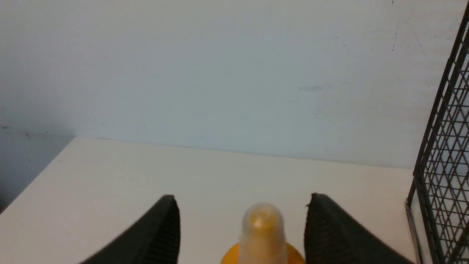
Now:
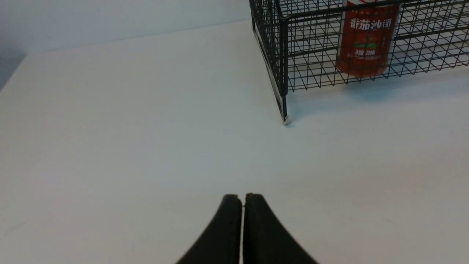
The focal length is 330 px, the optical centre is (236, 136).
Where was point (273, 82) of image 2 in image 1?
out of view
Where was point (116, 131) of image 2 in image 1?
out of view
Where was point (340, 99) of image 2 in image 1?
out of view
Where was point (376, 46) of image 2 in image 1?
out of view
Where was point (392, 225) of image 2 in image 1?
out of view
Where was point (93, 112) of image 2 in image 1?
out of view
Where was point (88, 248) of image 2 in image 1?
out of view
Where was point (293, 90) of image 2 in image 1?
out of view
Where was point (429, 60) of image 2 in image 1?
out of view
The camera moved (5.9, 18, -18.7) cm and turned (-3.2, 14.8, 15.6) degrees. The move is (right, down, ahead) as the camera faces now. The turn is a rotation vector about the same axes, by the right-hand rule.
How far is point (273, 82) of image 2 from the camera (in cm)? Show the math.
In image 1: out of view, so can't triangulate
Estimated depth ≈ 38.9 cm
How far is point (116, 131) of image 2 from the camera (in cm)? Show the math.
In image 1: out of view, so can't triangulate
Estimated depth ≈ 38.5 cm
